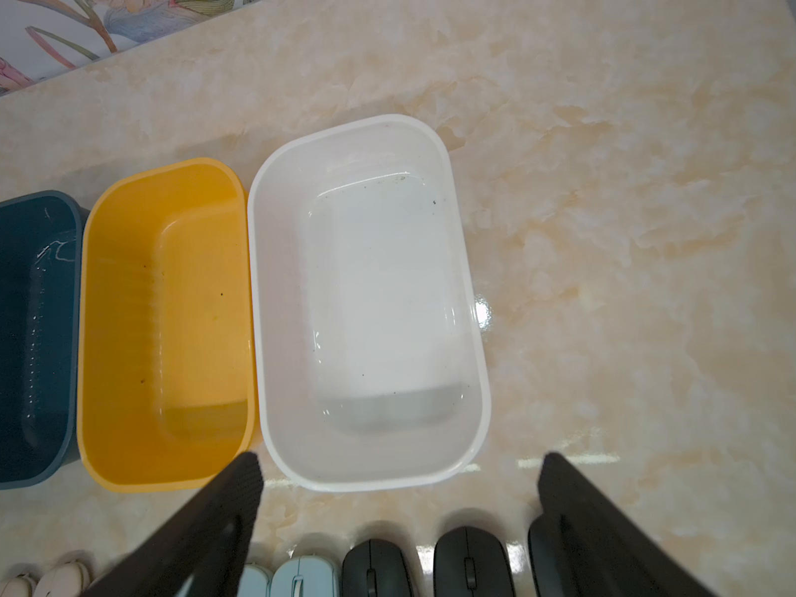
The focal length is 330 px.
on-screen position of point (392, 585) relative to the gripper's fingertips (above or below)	below
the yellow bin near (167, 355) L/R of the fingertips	left
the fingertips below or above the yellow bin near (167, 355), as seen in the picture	below
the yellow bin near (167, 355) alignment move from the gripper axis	9.3 in left and 4.7 in down
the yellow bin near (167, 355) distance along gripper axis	8.1 in
